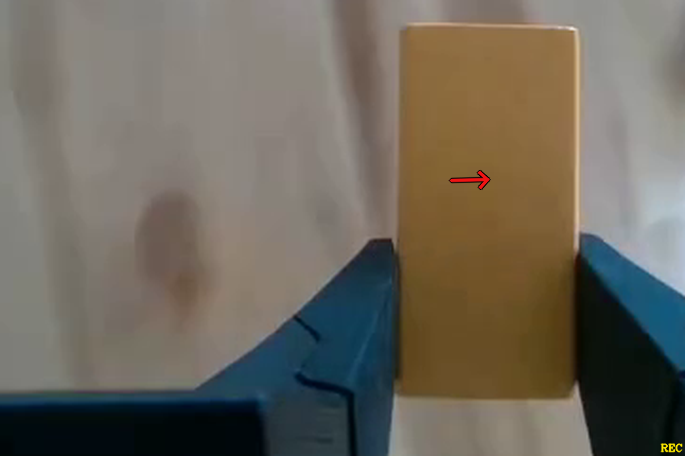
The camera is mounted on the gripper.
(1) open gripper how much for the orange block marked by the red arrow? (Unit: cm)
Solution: Around 2.9 cm across.
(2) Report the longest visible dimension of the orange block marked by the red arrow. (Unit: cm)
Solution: Around 5.9 cm long.
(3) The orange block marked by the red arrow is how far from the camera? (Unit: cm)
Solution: Approximately 9.7 cm.
